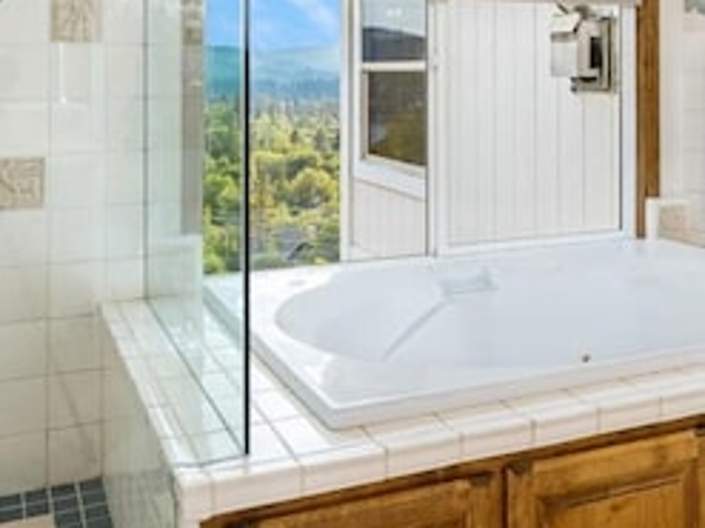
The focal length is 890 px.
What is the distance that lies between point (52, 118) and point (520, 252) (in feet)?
6.21

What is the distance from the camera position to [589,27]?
353 cm

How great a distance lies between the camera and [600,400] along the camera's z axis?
1929 mm

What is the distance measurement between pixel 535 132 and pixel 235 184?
217 cm

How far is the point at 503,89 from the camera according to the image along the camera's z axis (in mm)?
3594

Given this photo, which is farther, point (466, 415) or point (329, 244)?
point (329, 244)

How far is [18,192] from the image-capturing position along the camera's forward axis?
1897mm

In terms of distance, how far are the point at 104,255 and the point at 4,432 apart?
0.46m

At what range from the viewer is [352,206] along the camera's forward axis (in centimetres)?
400

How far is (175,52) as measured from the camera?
1.82 meters

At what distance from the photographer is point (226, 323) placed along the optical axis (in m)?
1.83

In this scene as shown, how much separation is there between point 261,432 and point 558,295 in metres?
1.56

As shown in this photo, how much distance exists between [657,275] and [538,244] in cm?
52

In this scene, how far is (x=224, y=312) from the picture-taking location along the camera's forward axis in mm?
1826

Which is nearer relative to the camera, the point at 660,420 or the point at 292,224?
the point at 660,420

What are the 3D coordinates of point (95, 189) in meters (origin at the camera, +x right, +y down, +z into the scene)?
(-0.56, -0.17, 1.98)

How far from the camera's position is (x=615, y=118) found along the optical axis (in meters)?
3.57

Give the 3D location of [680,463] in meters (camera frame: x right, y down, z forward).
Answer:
(0.72, 0.43, 2.00)

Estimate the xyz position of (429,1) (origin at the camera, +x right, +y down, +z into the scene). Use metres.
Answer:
(0.30, -1.01, 3.29)

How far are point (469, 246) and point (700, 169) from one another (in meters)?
0.98
